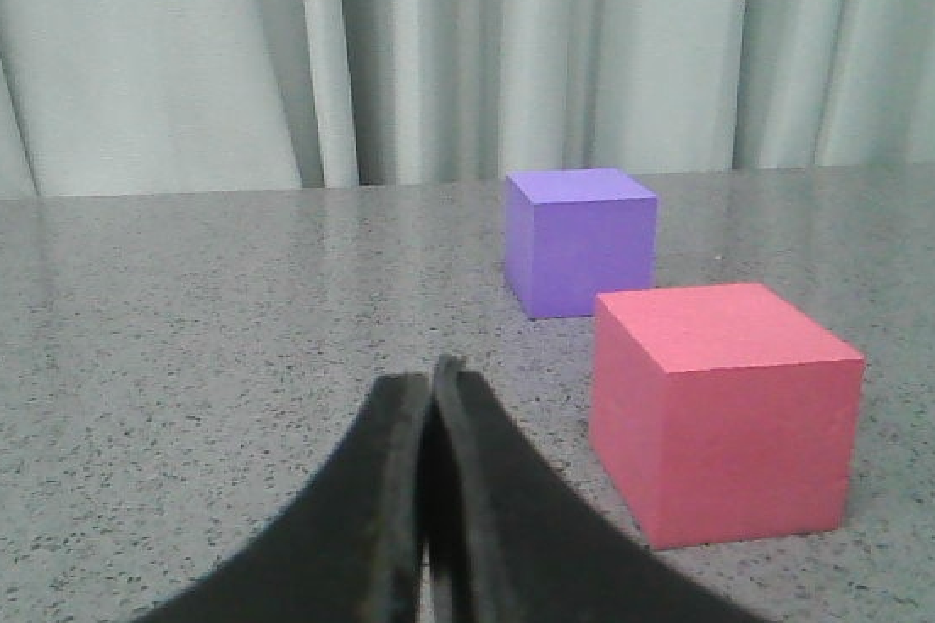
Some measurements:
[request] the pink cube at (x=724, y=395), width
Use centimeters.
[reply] approximately 8.3cm
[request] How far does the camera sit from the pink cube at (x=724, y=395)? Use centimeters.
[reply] approximately 23.5cm
